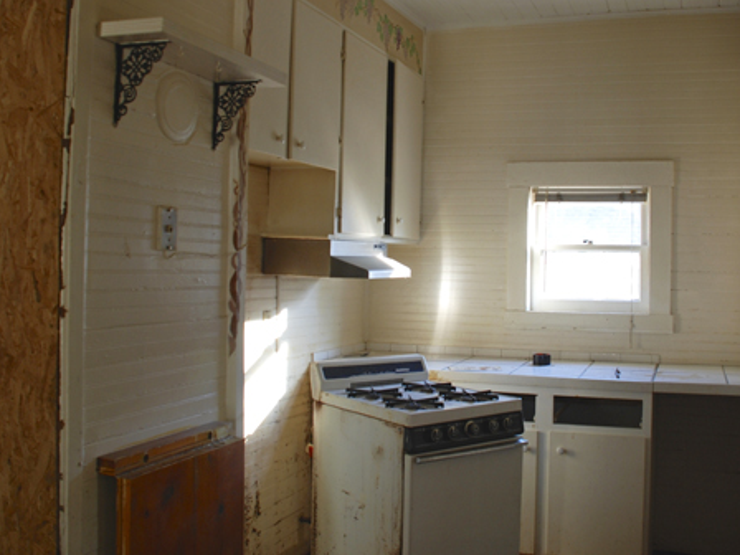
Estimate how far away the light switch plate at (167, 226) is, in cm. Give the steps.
Edges: (168, 206), (167, 251)
Real span ~ 12.5 cm
Span in pixels = sqrt((168 - 167)**2 + (251 - 206)**2) = 45 px
Focal length ~ 770 px
Depth = focal length * real span / span in pixels = 770 * 12.5 / 45 = 213.9 cm
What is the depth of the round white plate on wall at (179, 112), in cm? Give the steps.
Edges: (179, 72), (179, 145)
Real span ~ 20.7 cm
Span in pixels = 145 - 72 = 73 px
Depth = focal length * real span / span in pixels = 770 * 20.7 / 73 = 218.3 cm
